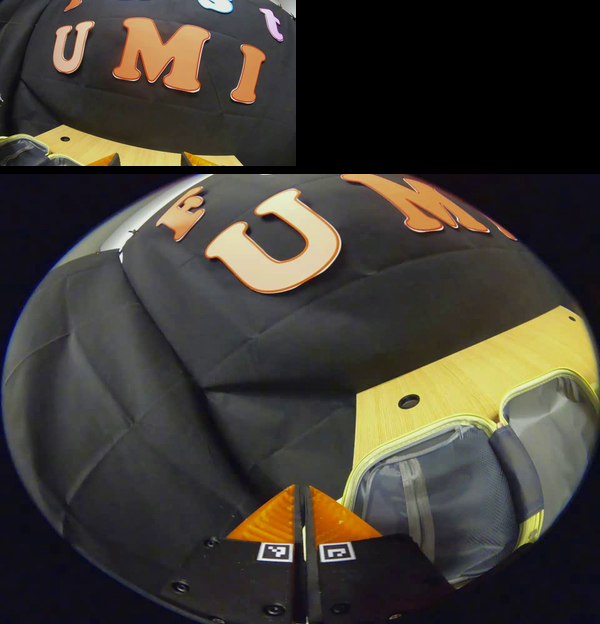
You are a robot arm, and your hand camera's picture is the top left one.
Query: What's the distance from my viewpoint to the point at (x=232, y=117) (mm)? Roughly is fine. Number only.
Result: 464
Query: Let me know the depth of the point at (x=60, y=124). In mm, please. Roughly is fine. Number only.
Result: 614
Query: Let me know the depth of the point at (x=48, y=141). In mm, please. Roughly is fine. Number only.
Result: 426
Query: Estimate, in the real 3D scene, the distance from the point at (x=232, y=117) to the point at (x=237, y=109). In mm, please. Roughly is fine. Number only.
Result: 46
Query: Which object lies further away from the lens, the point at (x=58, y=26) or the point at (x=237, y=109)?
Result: point at (x=58, y=26)
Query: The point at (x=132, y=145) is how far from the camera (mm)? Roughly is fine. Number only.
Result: 561
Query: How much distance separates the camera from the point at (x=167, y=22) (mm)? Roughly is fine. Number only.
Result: 466
